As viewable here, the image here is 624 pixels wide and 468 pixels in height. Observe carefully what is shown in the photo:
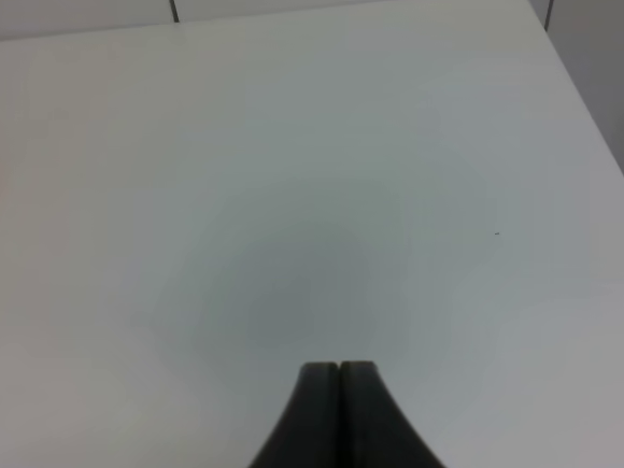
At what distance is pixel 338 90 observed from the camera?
595 millimetres

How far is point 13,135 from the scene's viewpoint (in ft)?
1.91

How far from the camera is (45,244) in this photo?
490 mm

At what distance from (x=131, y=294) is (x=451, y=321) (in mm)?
219

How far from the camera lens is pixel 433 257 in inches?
17.92

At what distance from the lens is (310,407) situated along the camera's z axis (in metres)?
0.10

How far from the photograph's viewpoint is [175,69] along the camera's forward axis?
0.64 m

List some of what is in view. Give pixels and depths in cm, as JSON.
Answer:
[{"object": "white table", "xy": [293, 176], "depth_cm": 52.1}]

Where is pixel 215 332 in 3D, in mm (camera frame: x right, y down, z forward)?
(-63, 65, 426)

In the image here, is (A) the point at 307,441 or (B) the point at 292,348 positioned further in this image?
(B) the point at 292,348

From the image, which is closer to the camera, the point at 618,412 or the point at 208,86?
the point at 618,412

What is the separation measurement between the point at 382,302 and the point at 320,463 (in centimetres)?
35.3

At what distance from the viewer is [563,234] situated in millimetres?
463

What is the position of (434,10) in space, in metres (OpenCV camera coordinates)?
(0.125, -0.229, 0.674)

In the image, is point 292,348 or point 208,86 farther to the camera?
point 208,86

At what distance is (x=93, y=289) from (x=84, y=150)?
15.8cm

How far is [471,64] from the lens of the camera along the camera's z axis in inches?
23.93

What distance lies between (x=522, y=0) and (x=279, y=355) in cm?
47.5
